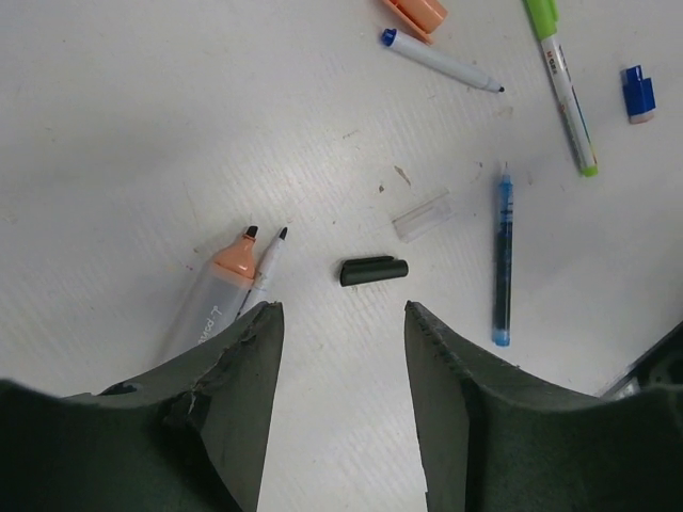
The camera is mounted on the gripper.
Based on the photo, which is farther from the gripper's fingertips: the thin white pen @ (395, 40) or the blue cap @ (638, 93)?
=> The blue cap
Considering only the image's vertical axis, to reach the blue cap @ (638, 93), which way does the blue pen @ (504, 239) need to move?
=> Up
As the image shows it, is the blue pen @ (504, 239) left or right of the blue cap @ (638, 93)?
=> Left
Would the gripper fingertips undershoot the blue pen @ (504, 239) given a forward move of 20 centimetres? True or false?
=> False
